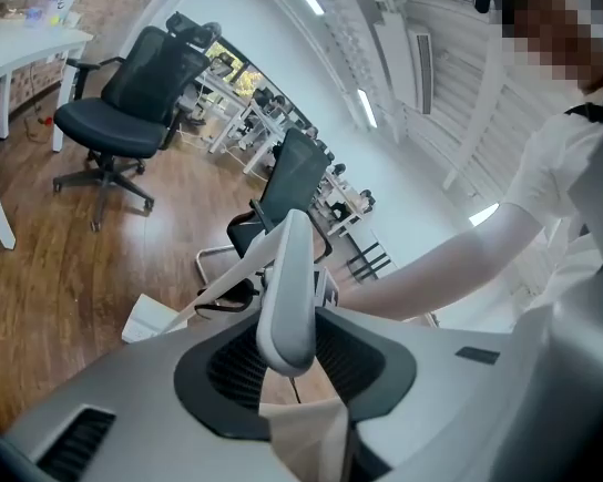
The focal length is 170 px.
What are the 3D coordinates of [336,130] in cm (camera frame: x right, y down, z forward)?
(117.9, -356.4, 467.6)

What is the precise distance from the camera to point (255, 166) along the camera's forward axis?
263.1cm

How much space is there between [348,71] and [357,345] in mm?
4918

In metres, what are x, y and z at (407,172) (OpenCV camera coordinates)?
(2.721, -1.678, 3.653)

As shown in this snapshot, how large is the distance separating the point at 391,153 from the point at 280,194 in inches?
176.87

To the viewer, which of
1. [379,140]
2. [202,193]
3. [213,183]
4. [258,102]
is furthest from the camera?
[379,140]

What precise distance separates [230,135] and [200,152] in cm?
127.8

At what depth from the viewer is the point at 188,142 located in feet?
5.028

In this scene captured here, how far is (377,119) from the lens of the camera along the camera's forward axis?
366.0cm

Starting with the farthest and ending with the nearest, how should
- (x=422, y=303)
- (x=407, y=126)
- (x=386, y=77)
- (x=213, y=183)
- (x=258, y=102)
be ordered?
(x=407, y=126), (x=258, y=102), (x=386, y=77), (x=213, y=183), (x=422, y=303)

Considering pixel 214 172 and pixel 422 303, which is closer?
pixel 422 303

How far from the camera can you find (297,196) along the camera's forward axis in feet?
2.989

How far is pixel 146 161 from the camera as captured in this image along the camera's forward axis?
96.2cm

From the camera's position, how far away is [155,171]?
100.8cm

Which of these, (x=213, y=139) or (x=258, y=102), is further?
(x=258, y=102)

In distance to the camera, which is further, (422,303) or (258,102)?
(258,102)

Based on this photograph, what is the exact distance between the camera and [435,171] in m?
3.298

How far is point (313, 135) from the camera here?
242.3cm

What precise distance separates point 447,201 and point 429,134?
1.583m

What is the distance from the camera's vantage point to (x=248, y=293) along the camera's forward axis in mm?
236

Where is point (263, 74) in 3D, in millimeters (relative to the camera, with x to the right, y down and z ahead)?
(-785, -3523, 2491)

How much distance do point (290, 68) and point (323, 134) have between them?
7.599 feet

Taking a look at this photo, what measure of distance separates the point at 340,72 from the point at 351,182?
9.168 feet
